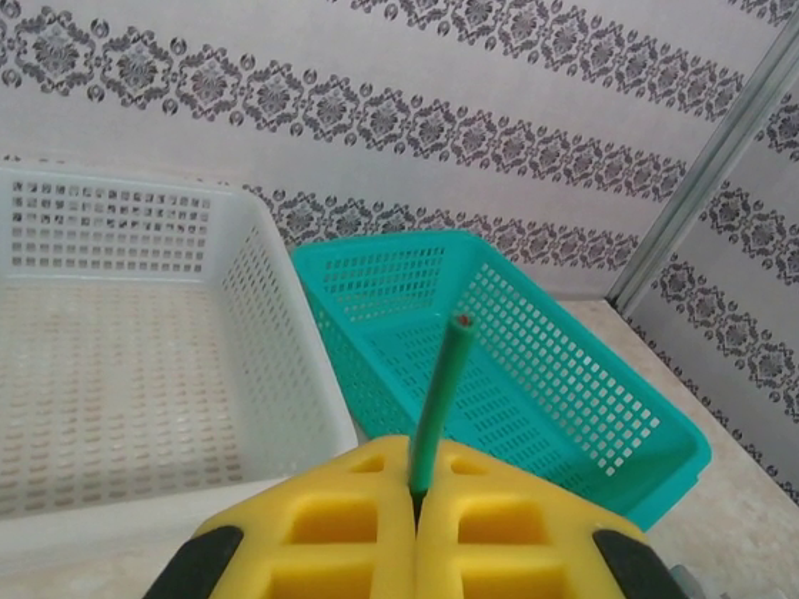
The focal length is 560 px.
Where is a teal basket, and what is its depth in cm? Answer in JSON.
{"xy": [551, 402], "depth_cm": 59.5}
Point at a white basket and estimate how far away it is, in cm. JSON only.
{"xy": [151, 381], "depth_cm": 46.0}
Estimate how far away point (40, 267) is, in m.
0.51
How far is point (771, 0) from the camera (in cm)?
69.7
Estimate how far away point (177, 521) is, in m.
0.29
